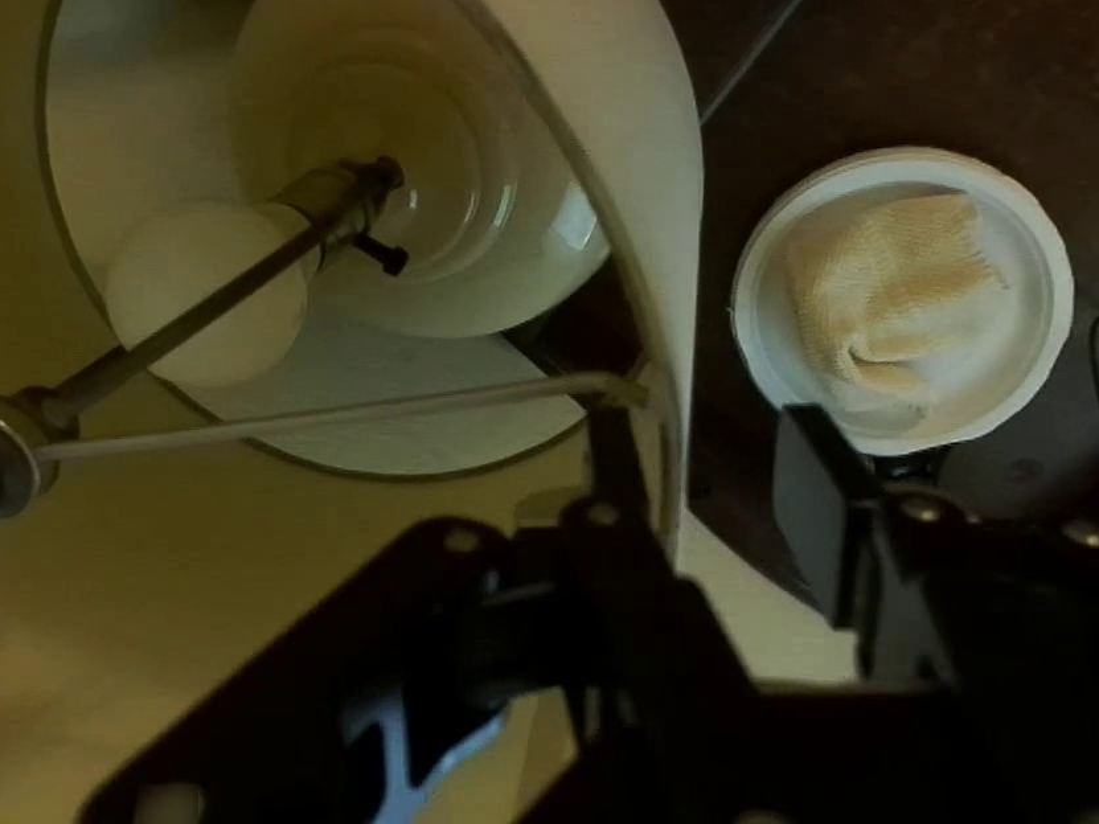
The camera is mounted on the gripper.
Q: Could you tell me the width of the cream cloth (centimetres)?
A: 15.8 centimetres
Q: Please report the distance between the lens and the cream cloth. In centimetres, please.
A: 75.1 centimetres
